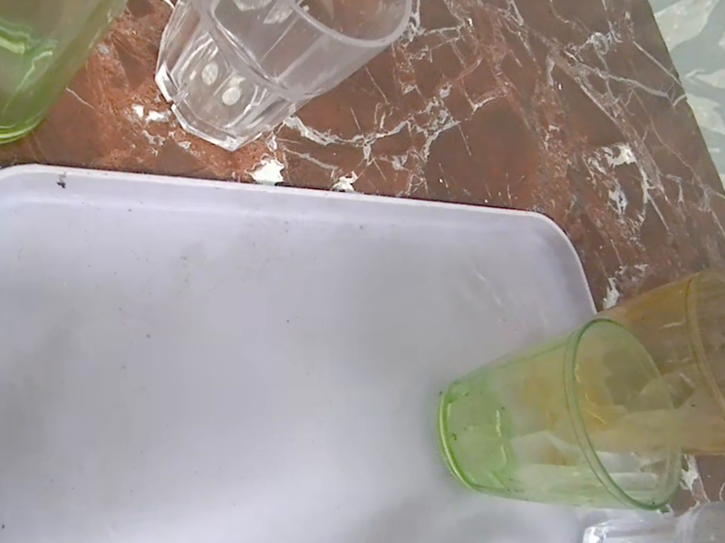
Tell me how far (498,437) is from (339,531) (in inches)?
3.20

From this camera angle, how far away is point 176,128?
27.3 cm

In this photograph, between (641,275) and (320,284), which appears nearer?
(320,284)

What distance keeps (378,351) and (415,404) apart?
0.031 m

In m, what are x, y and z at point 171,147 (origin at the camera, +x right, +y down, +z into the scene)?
(-0.087, -0.053, 0.268)

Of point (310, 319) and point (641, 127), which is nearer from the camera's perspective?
point (310, 319)

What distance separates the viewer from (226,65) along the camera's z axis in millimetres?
242

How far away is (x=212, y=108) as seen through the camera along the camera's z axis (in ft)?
0.860

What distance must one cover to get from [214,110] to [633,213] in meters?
0.403

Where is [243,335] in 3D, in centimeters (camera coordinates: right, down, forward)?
(-5.2, 2.6, 25.9)

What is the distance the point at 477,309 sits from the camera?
375 millimetres

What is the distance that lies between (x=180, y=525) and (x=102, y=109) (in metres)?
0.165

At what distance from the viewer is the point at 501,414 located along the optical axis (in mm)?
289

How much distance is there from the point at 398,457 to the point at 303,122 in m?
0.168

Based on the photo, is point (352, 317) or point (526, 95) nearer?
point (352, 317)

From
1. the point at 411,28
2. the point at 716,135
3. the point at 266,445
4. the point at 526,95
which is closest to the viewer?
the point at 266,445

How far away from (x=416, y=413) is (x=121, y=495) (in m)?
0.158

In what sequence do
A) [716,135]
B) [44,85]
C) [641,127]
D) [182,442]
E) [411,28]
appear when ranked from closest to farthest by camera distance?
[44,85] → [182,442] → [411,28] → [641,127] → [716,135]

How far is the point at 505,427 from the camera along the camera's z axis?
287mm

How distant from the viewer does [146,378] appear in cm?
22.1

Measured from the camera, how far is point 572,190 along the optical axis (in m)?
0.506

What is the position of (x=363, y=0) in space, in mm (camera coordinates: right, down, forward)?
(-2, -109, 274)

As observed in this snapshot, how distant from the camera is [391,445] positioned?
0.297 metres
